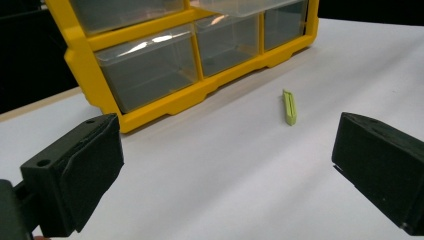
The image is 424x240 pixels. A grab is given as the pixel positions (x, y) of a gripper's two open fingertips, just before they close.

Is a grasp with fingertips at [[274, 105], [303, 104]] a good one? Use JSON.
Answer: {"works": true}

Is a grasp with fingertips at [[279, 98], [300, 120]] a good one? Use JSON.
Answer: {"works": false, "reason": "finger_hits_object"}

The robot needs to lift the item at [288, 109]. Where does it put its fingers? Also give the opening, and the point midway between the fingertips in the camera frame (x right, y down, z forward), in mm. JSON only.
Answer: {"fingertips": [[275, 108], [303, 107]], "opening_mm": 33, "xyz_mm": [97, -16, 272]}

